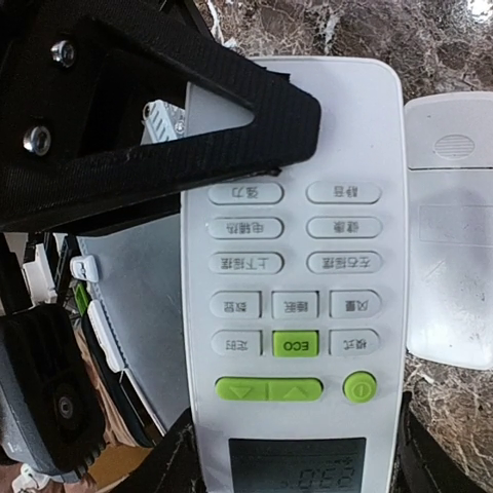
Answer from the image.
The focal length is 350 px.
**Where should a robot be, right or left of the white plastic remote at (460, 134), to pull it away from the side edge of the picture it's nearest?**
Left

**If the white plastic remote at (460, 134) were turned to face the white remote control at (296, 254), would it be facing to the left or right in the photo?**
Left

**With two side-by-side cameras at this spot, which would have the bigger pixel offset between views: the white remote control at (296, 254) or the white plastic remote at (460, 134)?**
The white remote control

